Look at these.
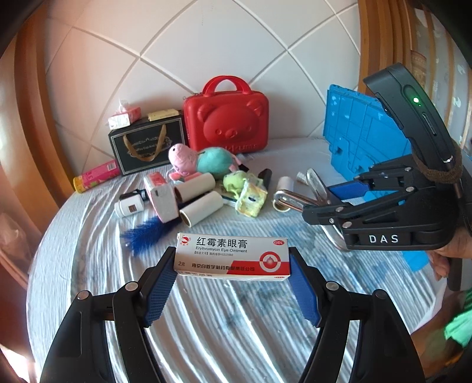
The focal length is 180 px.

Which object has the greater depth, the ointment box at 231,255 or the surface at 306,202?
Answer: the surface at 306,202
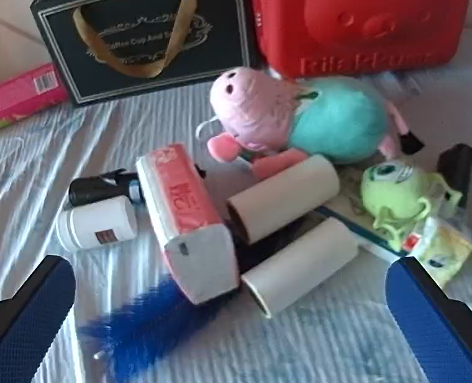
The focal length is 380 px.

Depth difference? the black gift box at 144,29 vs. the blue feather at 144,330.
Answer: 13.0 centimeters
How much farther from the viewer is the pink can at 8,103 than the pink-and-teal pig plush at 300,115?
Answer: 13.9 centimeters
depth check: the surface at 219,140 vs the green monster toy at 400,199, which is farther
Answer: the surface at 219,140
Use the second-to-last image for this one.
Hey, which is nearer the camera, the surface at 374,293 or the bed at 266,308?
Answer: the surface at 374,293
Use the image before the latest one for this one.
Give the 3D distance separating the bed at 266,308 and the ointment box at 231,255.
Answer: 23.5 centimeters
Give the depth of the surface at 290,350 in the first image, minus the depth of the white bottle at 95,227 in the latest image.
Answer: -15.6 centimeters
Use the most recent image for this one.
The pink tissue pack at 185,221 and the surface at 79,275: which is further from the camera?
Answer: the surface at 79,275
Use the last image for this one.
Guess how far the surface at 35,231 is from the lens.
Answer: 41.0 centimeters
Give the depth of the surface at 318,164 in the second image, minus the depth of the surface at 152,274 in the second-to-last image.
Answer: 26.9 centimeters
